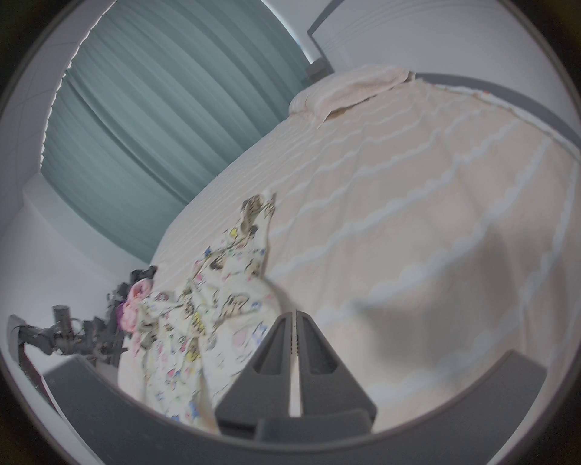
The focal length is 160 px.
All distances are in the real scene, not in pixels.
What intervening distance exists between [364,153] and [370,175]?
65 millimetres

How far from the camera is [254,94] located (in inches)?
39.40

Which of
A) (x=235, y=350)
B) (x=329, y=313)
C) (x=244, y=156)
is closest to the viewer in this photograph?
(x=329, y=313)

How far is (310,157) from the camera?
337 millimetres

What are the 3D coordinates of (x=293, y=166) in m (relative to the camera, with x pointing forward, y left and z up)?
(0.362, -0.008, 0.160)

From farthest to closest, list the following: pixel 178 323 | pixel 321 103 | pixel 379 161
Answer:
pixel 321 103, pixel 178 323, pixel 379 161

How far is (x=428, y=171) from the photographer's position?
0.147 metres

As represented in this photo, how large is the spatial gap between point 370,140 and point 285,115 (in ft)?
4.150

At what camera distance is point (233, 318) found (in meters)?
0.182

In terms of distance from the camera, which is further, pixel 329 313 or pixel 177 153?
pixel 177 153

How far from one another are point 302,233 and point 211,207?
553mm

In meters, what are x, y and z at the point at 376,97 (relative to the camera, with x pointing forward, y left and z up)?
(0.366, -0.277, 0.433)

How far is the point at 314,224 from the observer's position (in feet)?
0.693

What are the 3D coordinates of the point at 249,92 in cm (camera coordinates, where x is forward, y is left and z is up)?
(98.1, 32.9, 112.9)

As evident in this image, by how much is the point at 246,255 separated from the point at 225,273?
4.5cm

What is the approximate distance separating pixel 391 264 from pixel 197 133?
158.9 cm

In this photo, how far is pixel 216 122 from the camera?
1.078 m

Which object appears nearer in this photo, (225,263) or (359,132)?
(225,263)

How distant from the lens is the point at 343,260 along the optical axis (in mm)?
156

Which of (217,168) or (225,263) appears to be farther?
(217,168)

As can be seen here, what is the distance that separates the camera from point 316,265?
0.172 meters

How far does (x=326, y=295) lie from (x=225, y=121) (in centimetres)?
149.4

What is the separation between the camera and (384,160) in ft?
0.660
